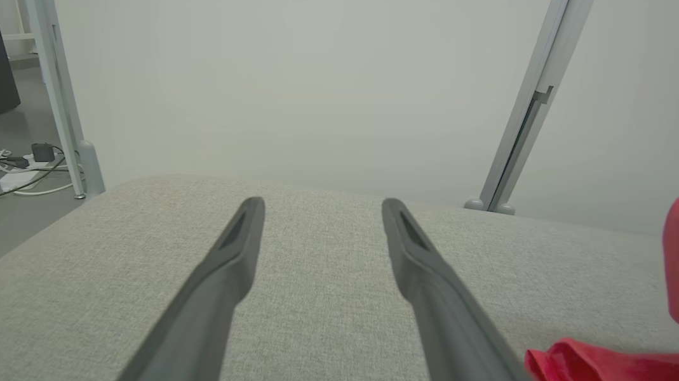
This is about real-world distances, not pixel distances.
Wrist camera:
### Please estimate how far the spot at column 408, row 72 lies from the spot at column 239, row 73.
about 35.4 cm

### Please estimate how far the spot at column 57, row 158 lies from the spot at column 23, row 165.
about 14.8 cm

### Please estimate how far the spot at column 84, row 175 lies from the spot at column 301, row 153.
about 64.9 cm

